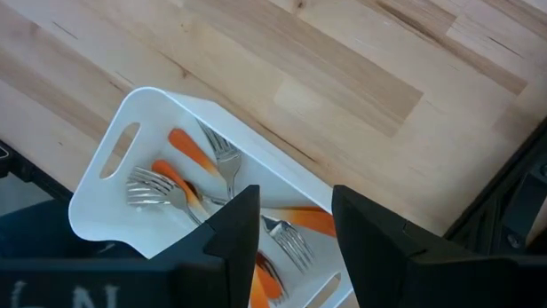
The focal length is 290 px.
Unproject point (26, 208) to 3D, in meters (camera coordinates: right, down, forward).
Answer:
(-0.289, 0.063, 0.338)

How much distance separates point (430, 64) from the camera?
222mm

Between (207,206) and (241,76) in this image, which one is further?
(207,206)

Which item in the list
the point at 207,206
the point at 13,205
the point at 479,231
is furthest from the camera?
the point at 13,205

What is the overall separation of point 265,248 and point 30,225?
0.949ft

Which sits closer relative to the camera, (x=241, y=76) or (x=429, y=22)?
(x=429, y=22)

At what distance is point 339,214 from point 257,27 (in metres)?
0.200

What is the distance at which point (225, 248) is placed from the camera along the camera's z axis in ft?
0.198

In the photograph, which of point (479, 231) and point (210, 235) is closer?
point (210, 235)

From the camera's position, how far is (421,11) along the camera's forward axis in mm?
217

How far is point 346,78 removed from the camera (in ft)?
0.781

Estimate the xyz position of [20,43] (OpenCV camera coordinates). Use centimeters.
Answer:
(-26.8, -11.7, 30.7)

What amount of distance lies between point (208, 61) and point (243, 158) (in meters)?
0.094

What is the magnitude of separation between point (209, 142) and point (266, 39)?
0.105 metres

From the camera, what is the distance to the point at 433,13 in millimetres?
215

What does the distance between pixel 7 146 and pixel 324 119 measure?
350 millimetres

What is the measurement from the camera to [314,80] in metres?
0.244

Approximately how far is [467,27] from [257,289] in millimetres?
260

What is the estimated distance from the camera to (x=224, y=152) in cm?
26.8

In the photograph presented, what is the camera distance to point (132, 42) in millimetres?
277

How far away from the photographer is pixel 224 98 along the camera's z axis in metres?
0.266

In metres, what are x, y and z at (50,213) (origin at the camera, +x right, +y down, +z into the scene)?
(-0.260, 0.069, 0.337)

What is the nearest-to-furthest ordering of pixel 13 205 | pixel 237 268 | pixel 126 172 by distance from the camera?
pixel 237 268
pixel 126 172
pixel 13 205
